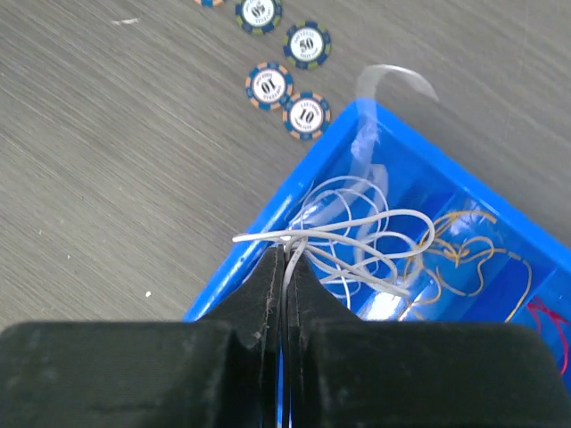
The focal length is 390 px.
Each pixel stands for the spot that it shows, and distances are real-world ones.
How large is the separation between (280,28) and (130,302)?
0.273 metres

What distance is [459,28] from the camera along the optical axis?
31.4cm

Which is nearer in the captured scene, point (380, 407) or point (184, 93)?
point (380, 407)

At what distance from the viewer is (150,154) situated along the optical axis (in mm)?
341

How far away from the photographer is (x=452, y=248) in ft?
1.008

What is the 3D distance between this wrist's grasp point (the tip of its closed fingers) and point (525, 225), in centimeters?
16.9

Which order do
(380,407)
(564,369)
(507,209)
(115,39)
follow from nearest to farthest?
(380,407) → (507,209) → (564,369) → (115,39)

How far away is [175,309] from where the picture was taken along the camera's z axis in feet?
1.121

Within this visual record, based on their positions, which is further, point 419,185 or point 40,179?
point 40,179

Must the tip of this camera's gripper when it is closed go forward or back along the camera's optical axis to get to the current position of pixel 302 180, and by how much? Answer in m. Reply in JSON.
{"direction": "forward", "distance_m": 0.096}

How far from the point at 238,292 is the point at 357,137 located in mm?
189

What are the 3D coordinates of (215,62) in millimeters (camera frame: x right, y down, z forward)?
(-60, -131, 334)

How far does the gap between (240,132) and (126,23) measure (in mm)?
141

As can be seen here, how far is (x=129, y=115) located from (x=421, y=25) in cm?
26.1

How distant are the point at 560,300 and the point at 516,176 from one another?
105mm

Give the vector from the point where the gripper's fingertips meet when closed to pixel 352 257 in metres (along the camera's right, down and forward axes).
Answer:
(0.055, 0.018, 0.165)

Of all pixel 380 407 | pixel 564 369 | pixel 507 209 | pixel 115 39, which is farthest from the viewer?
pixel 115 39

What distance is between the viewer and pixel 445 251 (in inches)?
12.21

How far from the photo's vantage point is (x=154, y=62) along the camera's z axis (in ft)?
1.112

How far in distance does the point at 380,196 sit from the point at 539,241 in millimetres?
118

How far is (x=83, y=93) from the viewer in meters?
0.346

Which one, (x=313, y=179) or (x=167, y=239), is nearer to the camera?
(x=313, y=179)

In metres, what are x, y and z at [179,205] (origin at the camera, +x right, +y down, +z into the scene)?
(-0.092, -0.007, 0.339)

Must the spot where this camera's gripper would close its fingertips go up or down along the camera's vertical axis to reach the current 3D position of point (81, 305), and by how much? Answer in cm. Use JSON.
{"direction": "down", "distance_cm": 6.5}

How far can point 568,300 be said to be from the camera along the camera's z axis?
0.288 m

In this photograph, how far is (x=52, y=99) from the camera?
348 millimetres

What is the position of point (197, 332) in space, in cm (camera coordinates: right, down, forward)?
(-0.8, 1.1, 3.5)
